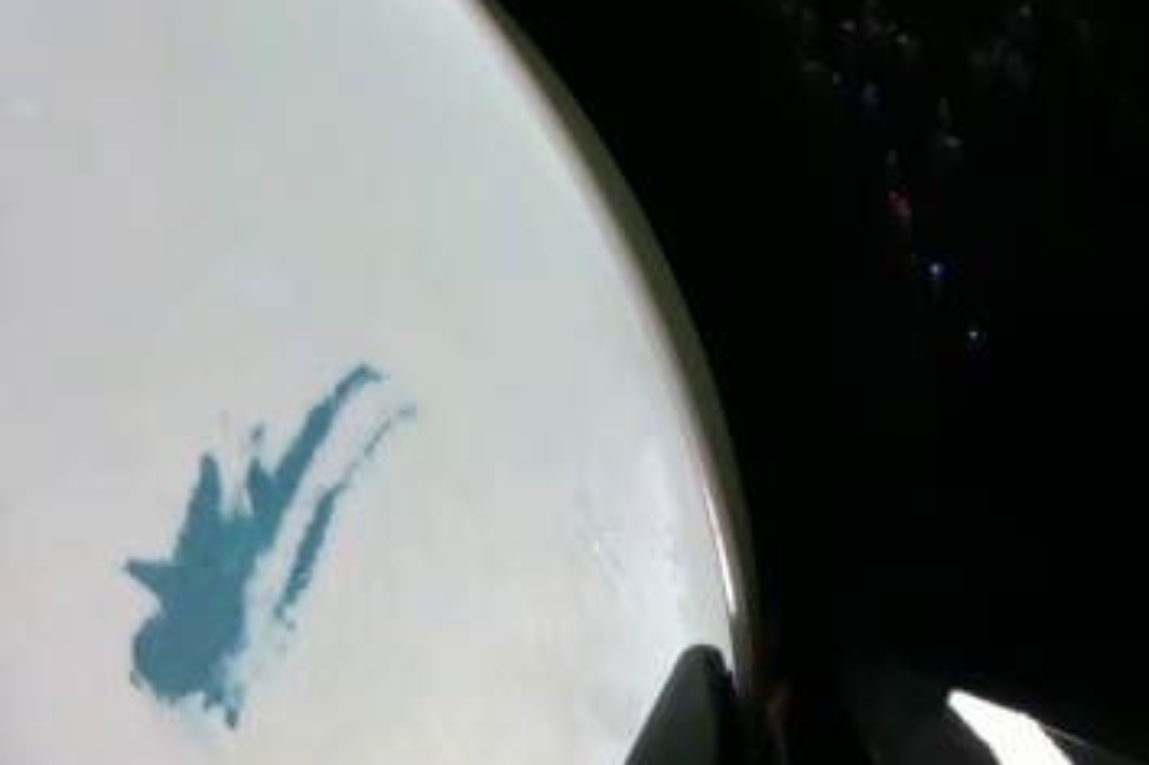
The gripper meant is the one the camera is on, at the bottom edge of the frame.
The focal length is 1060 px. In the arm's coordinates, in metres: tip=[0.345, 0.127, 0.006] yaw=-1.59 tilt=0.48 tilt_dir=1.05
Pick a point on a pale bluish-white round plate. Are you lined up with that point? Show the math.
Pale bluish-white round plate: at (213, 480)
Where the gripper would land: (763, 673)
Error right in the image ≈ -0.074 m
Error up in the image ≈ 0.010 m
Image right, in the arm's axes = (cos(yaw), sin(yaw)) = (cos(-1.59), sin(-1.59)) = (-0.019, -1.000)
Image up, in the arm's axes = (-sin(yaw), cos(yaw)) = (1.000, -0.019)
Move = error right * image right + error up * image up = -0.074 * (-0.019, -1.000) + 0.010 * (1.000, -0.019) = (0.011, 0.074) m
Target = tip + move = (0.345, 0.127) + (0.011, 0.074) = (0.356, 0.201) m
Length of the move = sqrt(0.011^2 + 0.074^2) = 0.075 m
Lined up (within 0.02 m)? 0.075 >= 0.02, so no
